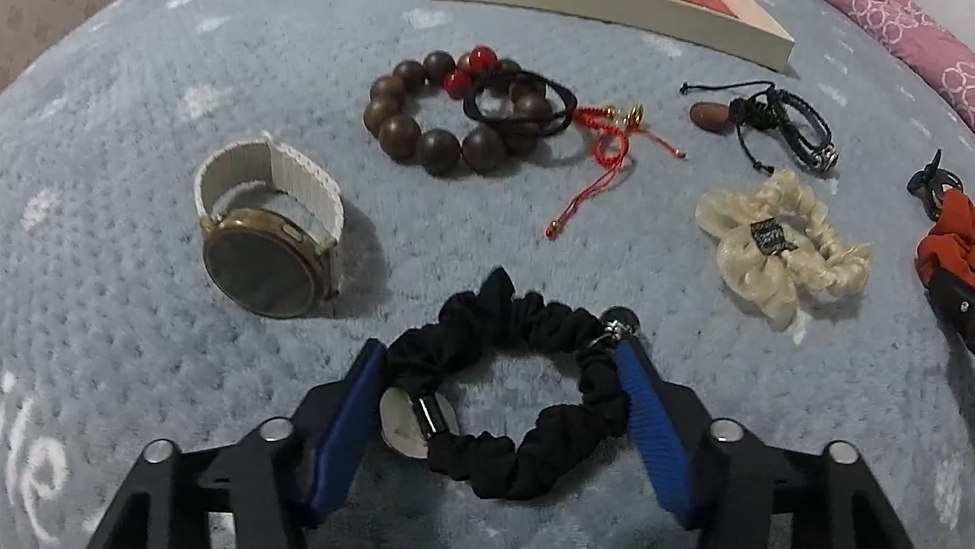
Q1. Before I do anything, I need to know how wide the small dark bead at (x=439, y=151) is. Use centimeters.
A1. About 1.8 centimeters, judging by the image.

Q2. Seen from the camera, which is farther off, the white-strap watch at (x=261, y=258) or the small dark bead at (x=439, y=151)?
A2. That's the small dark bead.

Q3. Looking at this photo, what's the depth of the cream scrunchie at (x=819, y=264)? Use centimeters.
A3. Roughly 13.1 centimeters.

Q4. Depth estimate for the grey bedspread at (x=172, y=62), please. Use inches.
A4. Close to 9.4 inches.

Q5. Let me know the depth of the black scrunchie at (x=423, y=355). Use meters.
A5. 0.116 meters from the camera.

